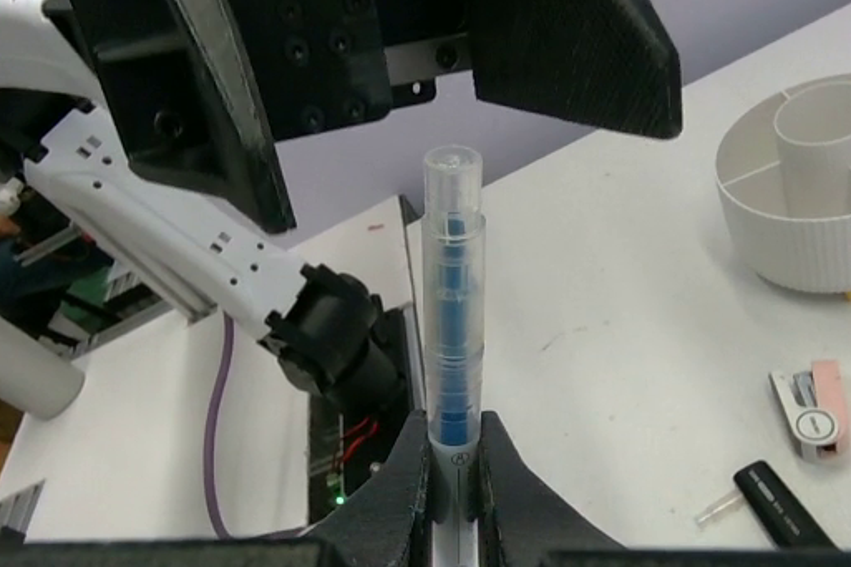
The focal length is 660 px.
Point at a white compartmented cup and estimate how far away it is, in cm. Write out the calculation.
Pixel: (838, 173)
Opposite edges: (839, 77), (839, 292)
Size in pixels = 292 - 77 = 215 px
Actual size ≈ 14.3 cm
Depth = focal length × actual size / size in pixels = 660 × 14.3 / 215 = 43.9 cm
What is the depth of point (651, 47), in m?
0.113
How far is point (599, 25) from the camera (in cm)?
11.9
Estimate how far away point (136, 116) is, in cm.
13.7
